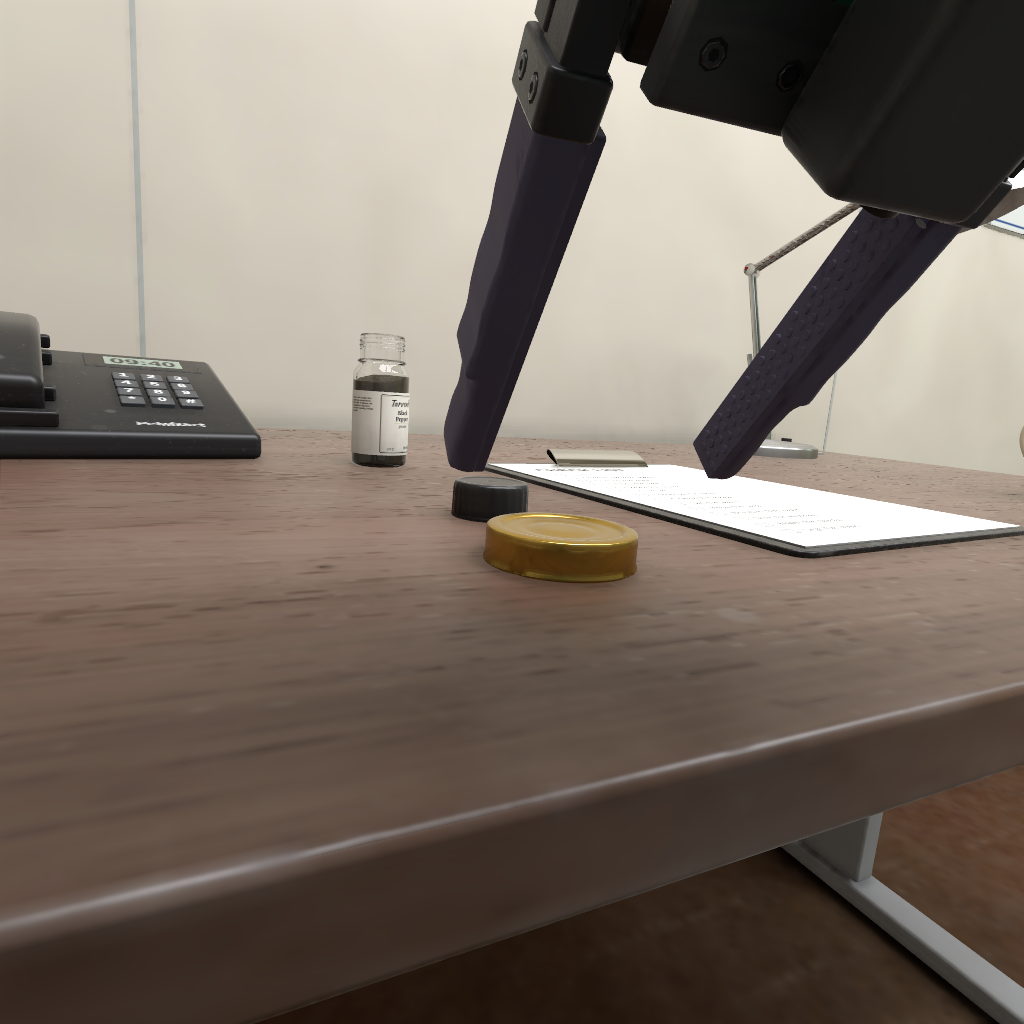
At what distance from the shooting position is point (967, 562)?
0.30 meters

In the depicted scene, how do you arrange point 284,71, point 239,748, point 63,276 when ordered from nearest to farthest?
point 239,748 → point 63,276 → point 284,71

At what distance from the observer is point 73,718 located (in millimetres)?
115

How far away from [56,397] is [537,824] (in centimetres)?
51.0

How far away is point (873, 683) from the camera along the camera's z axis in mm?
154

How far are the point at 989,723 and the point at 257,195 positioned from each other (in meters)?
0.88

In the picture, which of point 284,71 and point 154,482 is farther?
point 284,71

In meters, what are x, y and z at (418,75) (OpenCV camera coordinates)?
(-0.122, -0.572, 0.847)

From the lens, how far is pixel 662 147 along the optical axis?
3.354 ft

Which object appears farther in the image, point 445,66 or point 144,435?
point 445,66

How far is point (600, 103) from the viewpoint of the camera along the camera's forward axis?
0.375 feet

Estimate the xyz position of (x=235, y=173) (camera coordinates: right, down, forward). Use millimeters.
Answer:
(-333, -408, 779)

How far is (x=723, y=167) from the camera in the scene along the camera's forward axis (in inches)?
42.47

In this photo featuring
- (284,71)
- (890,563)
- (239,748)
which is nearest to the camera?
(239,748)

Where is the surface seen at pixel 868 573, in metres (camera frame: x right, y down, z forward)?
(0.146, 0.025, 0.264)

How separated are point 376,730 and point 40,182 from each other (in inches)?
33.81

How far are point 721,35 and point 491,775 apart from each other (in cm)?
12.3

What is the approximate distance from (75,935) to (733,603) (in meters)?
0.18

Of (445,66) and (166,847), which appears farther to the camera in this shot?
(445,66)

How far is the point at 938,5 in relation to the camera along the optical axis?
0.09 meters

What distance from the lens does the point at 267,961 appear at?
8.5cm

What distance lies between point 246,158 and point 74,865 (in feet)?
2.90

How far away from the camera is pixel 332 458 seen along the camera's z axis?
21.12 inches
